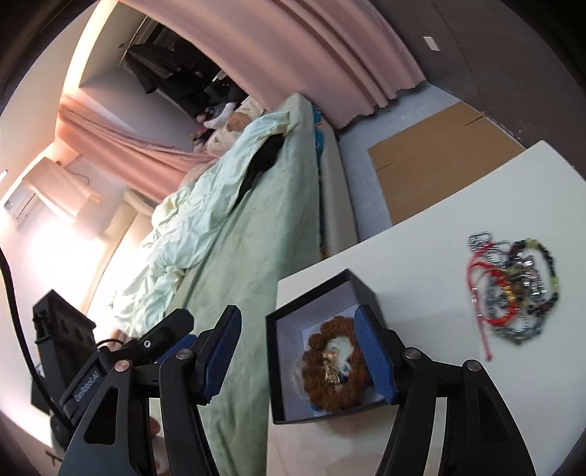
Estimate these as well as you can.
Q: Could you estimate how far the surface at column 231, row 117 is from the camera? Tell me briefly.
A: 145.0 cm.
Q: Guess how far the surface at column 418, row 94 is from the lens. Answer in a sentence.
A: It's about 105.8 cm away.
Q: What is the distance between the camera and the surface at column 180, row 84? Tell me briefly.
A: Maybe 142.3 cm.
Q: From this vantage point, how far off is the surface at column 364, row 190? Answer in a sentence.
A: It's 100.8 cm away.
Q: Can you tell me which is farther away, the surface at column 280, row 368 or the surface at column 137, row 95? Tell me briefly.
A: The surface at column 137, row 95.
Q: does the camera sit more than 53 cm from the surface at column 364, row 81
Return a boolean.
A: true
